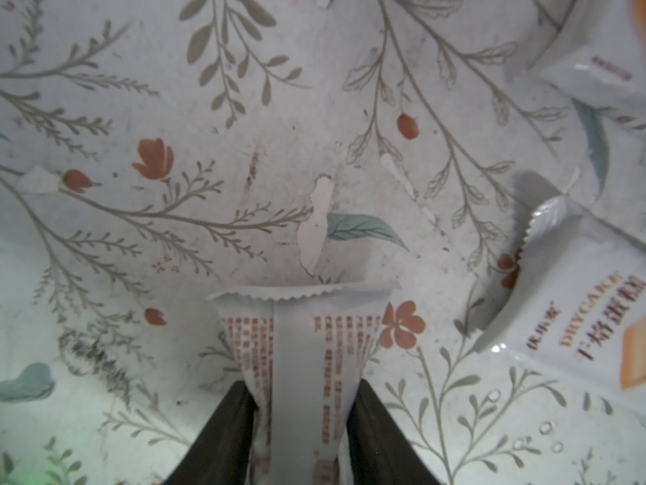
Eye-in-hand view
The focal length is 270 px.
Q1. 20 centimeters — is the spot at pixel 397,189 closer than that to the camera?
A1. yes

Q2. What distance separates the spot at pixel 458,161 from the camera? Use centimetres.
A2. 9.1 centimeters

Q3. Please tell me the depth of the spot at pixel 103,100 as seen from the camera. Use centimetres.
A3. 7.6 centimeters

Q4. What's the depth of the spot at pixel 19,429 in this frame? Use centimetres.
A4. 9.2 centimeters

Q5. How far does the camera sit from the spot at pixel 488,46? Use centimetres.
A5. 8.5 centimeters

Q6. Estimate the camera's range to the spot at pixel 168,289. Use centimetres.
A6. 8.8 centimeters

